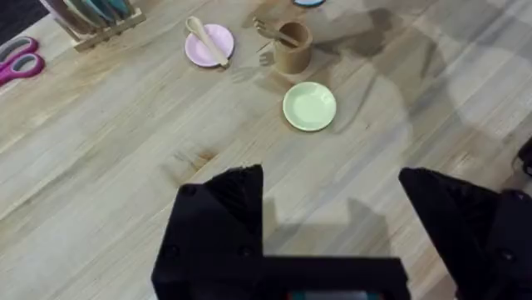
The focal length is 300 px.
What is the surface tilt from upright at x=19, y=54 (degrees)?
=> 82 deg
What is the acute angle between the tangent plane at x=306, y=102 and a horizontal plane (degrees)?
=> 2 deg
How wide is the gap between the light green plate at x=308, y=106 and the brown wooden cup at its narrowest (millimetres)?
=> 22 mm
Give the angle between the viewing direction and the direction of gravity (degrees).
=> 18 deg
